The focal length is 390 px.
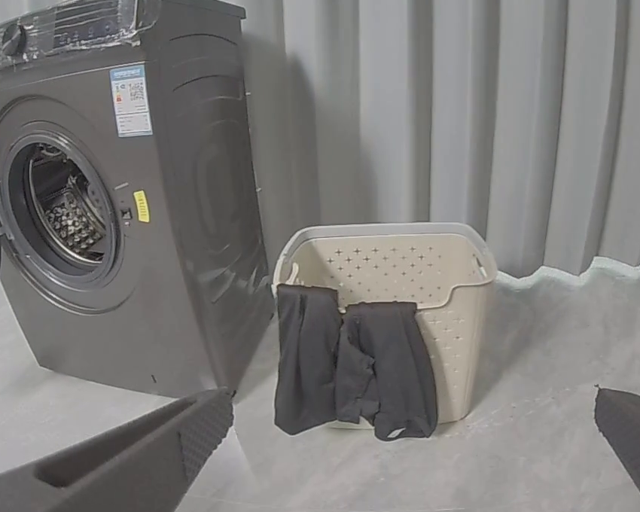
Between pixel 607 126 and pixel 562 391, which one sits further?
pixel 607 126

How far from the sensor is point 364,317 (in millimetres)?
620

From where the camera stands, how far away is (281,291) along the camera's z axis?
640mm

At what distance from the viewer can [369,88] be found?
103.8 centimetres

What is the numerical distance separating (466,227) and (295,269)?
365 millimetres

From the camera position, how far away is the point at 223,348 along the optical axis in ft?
2.810

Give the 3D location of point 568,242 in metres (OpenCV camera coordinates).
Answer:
(0.787, -0.024, 1.086)

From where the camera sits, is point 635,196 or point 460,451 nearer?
point 460,451

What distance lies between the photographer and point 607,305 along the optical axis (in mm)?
982

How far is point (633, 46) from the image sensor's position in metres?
0.790

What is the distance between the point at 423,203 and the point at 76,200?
101.8 centimetres

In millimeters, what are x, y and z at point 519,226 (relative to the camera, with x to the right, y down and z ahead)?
(606, -81, 1088)

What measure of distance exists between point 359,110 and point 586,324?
905 millimetres

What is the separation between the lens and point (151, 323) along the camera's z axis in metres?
0.794

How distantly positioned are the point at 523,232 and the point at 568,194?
0.189 metres

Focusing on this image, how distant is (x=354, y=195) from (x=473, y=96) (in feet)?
1.509

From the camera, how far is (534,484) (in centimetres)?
59.4

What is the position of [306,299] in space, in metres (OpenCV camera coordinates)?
(-0.022, 0.067, 0.619)

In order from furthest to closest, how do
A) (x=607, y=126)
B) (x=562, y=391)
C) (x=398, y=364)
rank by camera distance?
(x=607, y=126), (x=562, y=391), (x=398, y=364)

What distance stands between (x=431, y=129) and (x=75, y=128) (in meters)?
0.881

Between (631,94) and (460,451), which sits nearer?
(460,451)

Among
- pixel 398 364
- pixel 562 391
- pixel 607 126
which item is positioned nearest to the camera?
pixel 398 364

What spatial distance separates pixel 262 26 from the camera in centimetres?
97.7
